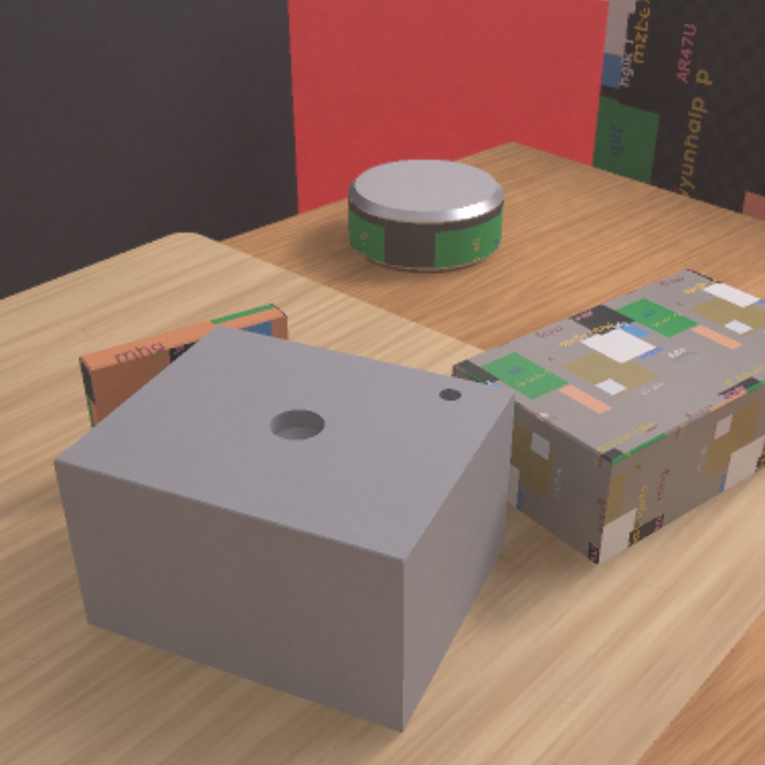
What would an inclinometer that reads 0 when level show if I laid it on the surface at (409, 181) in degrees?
0°
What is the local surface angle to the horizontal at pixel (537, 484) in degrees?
90°
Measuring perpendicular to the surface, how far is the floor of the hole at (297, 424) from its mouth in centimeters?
0.6 cm
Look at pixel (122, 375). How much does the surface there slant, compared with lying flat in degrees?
90°
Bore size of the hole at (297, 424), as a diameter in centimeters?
1.7 cm
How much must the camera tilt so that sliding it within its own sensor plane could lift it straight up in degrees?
31°
